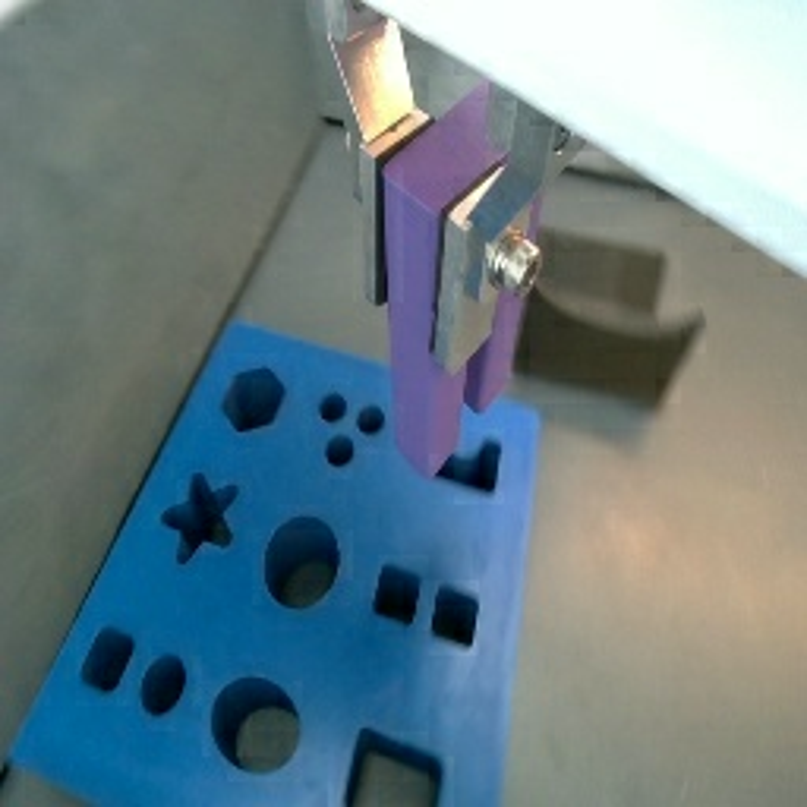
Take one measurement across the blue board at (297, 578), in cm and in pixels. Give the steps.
Actual span ≈ 23.5 cm
Opposite edges: (107, 558), (521, 602)
Apparent span = √((521 − 107)² + (602 − 558)²) = 416 px
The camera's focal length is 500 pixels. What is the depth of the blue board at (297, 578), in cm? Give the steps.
Distance = focal length × actual span ÷ apparent span = 500 × 23.5 ÷ 416 = 28.2 cm
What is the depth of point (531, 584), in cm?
32.6
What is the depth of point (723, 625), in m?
0.314
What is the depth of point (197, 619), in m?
0.265
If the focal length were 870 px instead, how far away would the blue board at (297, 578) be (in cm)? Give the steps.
Distance = focal length × actual span ÷ apparent span = 870 × 23.5 ÷ 416 = 49.1 cm
